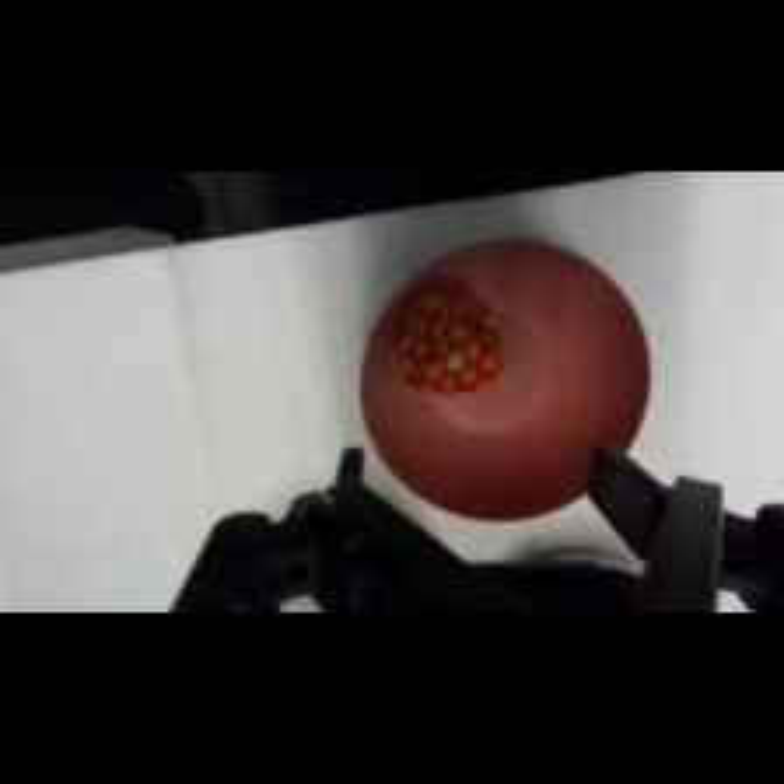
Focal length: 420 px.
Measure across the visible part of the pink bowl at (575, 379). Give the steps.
Physical size ≈ 17.4 cm
Edges: (408, 483), (603, 273)
Size in pixels = √((603 − 408)² + (483 − 273)²) = 287 px
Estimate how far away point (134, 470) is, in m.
0.341
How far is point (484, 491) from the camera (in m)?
0.292
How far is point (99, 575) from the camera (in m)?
0.359
